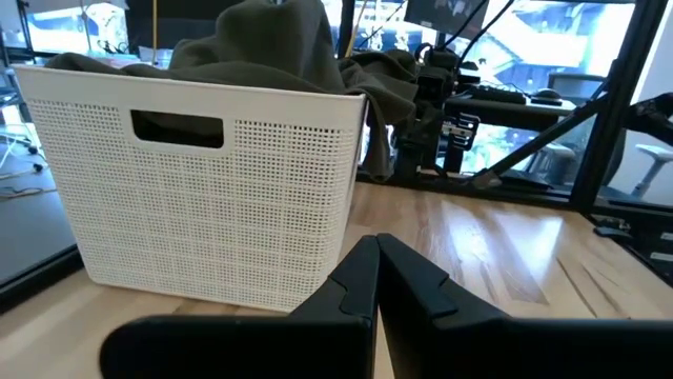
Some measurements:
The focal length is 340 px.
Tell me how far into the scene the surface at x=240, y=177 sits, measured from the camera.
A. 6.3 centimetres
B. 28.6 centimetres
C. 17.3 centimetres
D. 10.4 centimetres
B. 28.6 centimetres
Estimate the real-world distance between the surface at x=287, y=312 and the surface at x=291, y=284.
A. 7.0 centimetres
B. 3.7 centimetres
B. 3.7 centimetres
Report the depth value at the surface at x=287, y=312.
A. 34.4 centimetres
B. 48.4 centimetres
A. 34.4 centimetres
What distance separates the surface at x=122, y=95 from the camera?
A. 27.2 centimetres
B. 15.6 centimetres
A. 27.2 centimetres
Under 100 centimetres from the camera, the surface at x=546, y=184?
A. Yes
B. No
A. Yes
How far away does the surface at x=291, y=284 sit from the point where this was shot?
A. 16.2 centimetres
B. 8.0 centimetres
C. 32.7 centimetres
C. 32.7 centimetres
